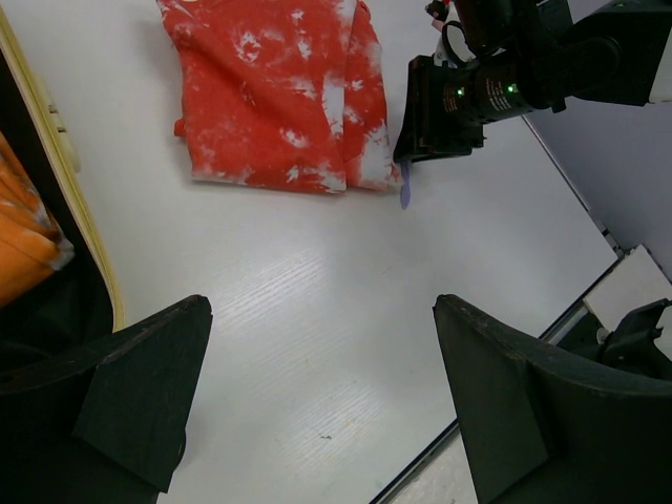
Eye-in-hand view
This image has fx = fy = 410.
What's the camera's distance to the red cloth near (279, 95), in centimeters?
42.8 cm
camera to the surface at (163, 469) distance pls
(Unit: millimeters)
111 mm
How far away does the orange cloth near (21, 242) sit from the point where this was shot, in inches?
10.3 in
